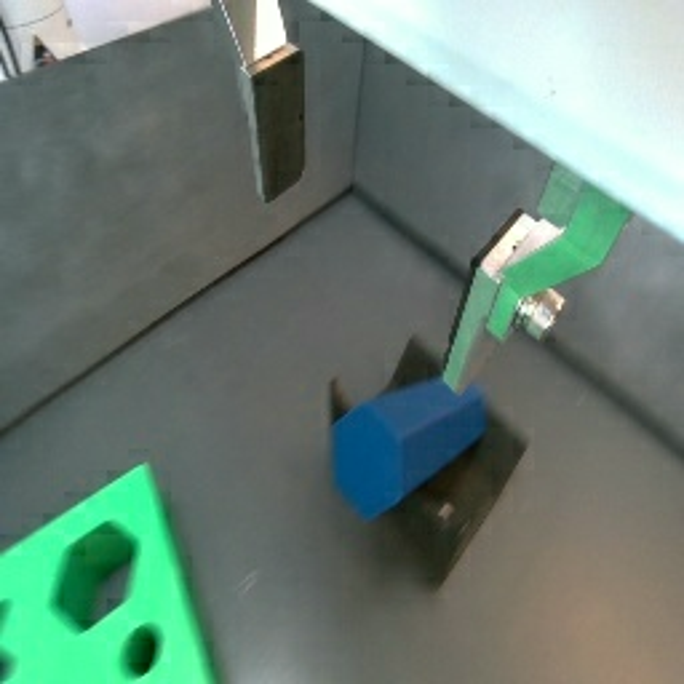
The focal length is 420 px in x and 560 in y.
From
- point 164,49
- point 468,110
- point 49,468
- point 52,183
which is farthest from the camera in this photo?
point 468,110

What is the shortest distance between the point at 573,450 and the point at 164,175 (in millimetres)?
449

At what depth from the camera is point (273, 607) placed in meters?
0.304

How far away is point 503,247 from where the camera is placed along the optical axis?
110 millimetres

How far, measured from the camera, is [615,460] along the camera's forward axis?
362mm

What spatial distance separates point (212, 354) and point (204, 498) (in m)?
0.119

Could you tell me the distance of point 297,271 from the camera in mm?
487

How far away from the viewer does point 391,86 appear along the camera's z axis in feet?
1.765

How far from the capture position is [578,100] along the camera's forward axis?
2.47 inches

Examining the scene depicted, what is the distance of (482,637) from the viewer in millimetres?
293

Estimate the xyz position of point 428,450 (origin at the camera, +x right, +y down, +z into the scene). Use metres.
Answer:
(0.058, 0.048, 0.255)

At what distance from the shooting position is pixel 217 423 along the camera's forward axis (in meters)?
0.384

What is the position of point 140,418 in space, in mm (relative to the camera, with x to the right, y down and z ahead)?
(-180, 51, 387)

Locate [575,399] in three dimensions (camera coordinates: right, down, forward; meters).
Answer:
(0.230, 0.039, 0.395)

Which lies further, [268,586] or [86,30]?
[86,30]

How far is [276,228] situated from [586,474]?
374 millimetres

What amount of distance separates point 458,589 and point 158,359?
318 millimetres

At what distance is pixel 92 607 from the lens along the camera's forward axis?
29.8 cm

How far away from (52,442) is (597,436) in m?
0.492

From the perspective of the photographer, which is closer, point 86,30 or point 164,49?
point 164,49

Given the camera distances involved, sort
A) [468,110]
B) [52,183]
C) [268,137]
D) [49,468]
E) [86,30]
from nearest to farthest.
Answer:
[268,137] → [49,468] → [52,183] → [468,110] → [86,30]

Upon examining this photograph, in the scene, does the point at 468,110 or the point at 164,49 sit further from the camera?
the point at 468,110

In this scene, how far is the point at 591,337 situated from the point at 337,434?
0.295 metres
